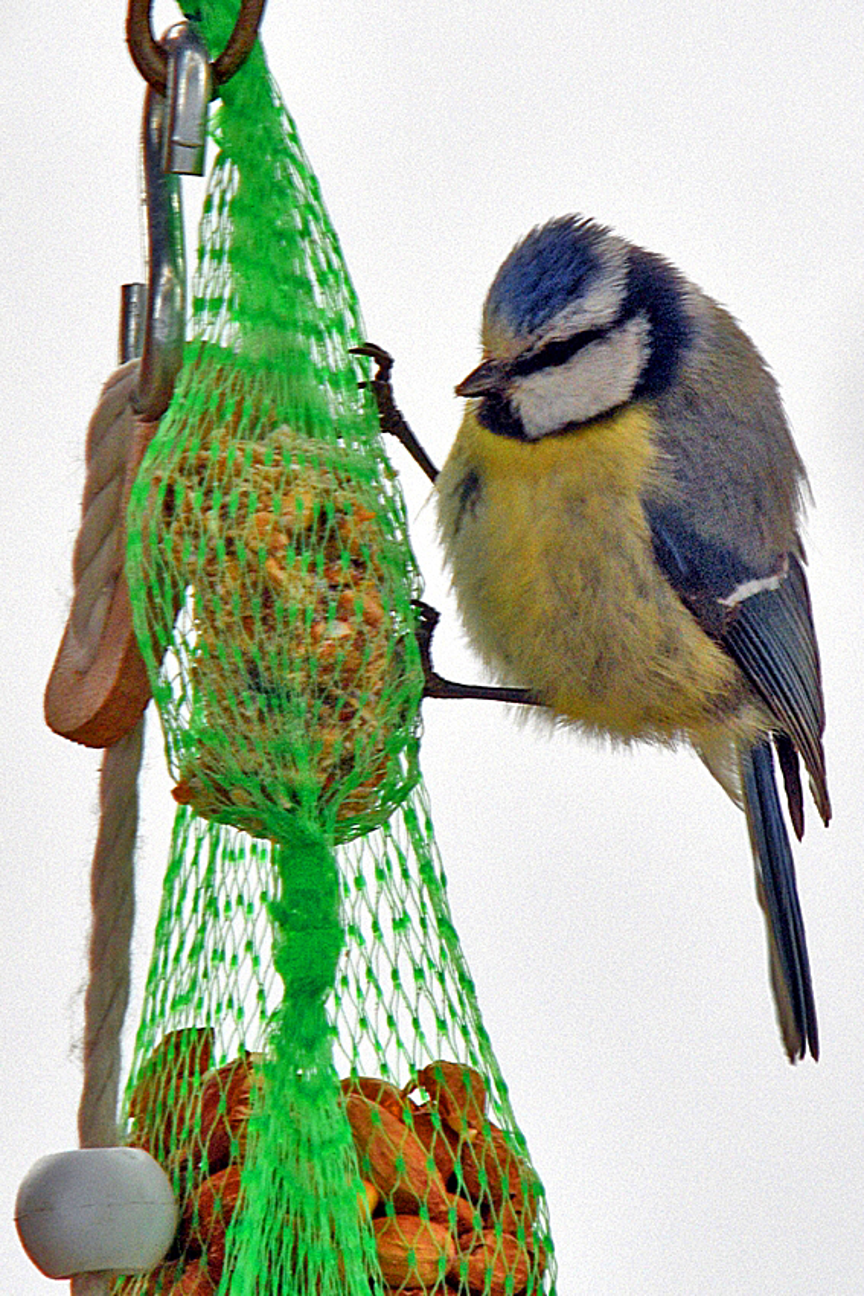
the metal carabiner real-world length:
5.2 cm
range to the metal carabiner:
31.6 cm
